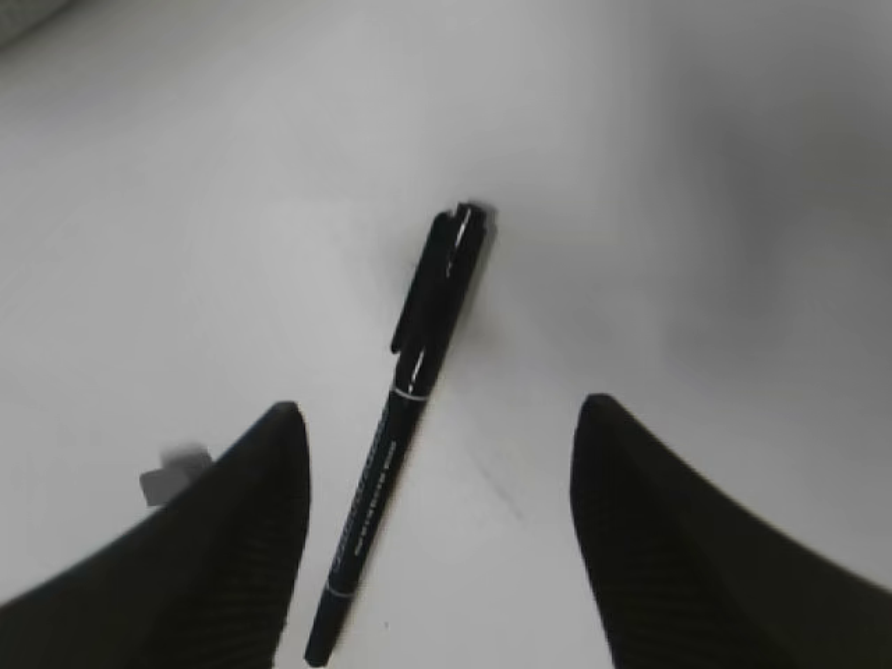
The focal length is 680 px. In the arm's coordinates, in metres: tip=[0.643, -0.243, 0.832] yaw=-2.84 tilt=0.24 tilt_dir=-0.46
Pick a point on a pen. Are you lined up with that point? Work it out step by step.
Pen: pixel (456, 236)
Spot straight below the gripper: (474, 355)
Offset right in the image: about -0.004 m
Offset up in the image: about 0.031 m
Image right, in the arm's axes = (cos(yaw), sin(yaw)) = (cos(-2.84), sin(-2.84)) = (-0.955, -0.297)
Image up, in the arm's axes = (-sin(yaw), cos(yaw)) = (0.297, -0.955)
Move = offset right * image right + offset up * image up = -0.004 * (-0.955, -0.297) + 0.031 * (0.297, -0.955) = (0.013, -0.028) m
Target = tip + move = (0.643, -0.243) + (0.013, -0.028) = (0.656, -0.271) m
Distance to move = sqrt(0.013^2 + (-0.028)^2) = 0.031 m
Lined up (within 0.02 m)? 0.031 >= 0.02, so no
